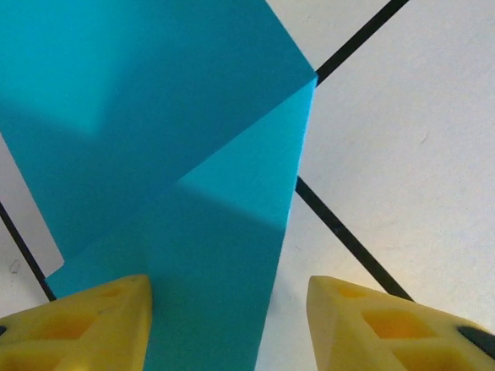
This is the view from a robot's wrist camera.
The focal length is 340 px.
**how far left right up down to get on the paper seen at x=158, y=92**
Left: 21 mm; up: 48 mm.

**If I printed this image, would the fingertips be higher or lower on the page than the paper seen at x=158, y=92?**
Lower.

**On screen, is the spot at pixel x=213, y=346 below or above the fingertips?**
Below.

